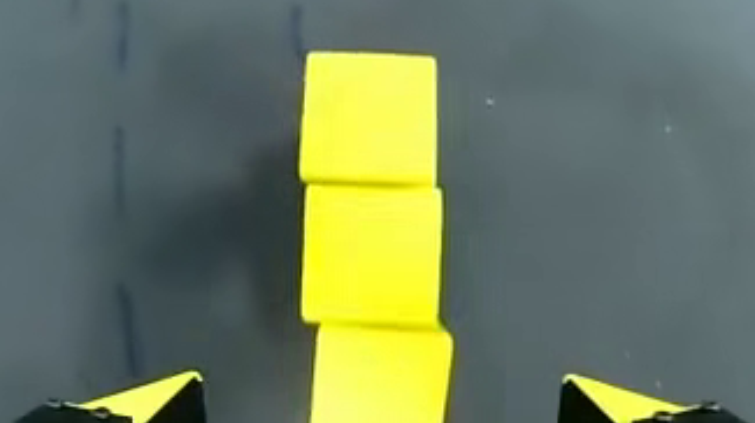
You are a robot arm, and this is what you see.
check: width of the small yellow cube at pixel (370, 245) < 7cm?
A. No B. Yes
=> B.
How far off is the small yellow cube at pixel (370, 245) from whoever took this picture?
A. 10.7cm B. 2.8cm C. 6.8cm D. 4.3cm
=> A.
